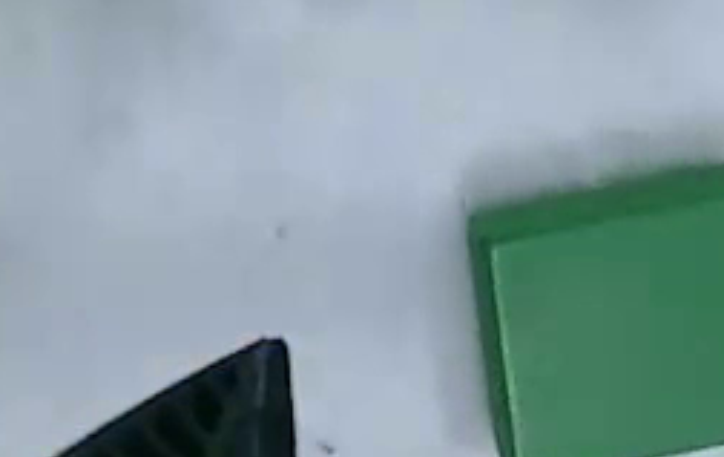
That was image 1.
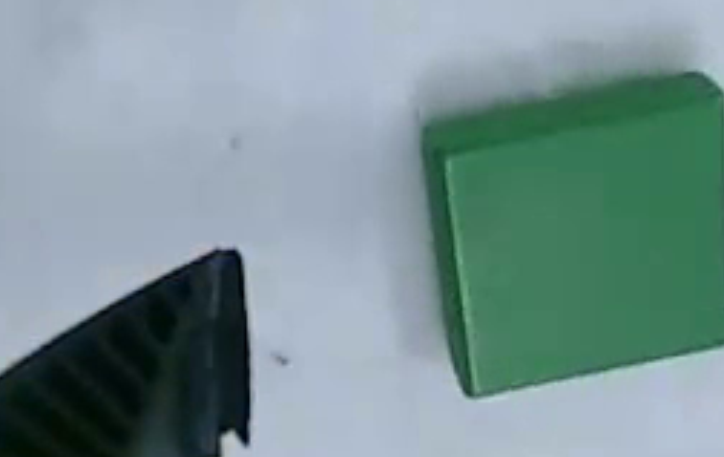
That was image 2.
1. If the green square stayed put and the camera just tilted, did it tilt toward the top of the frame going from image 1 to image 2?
no
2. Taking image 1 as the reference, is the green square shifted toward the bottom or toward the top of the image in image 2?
toward the top
